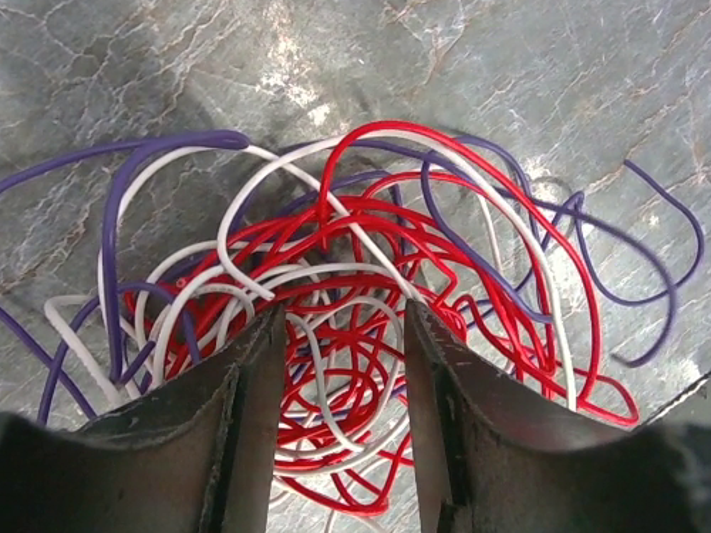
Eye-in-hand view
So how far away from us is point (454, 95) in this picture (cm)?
14.8 cm.
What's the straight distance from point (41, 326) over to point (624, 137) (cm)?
18.1 cm.
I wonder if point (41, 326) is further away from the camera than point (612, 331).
No.
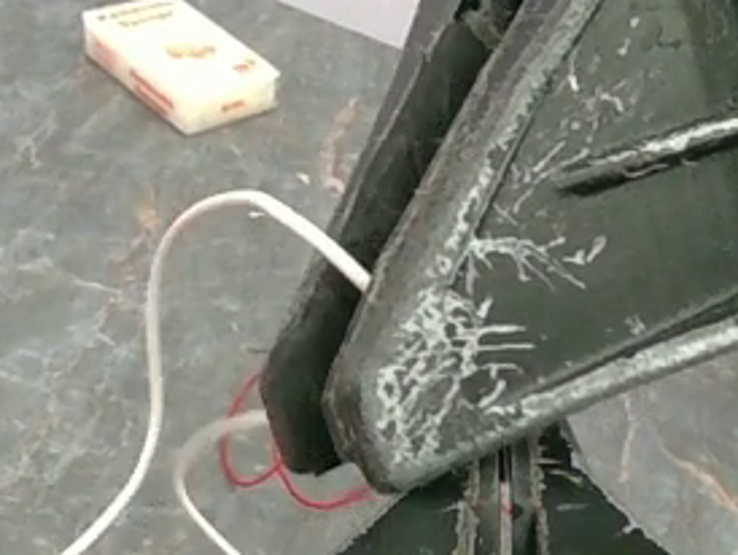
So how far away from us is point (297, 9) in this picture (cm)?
79.3 cm.
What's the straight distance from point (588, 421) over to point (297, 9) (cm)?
41.7 cm.
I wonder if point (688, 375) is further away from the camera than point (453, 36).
Yes.
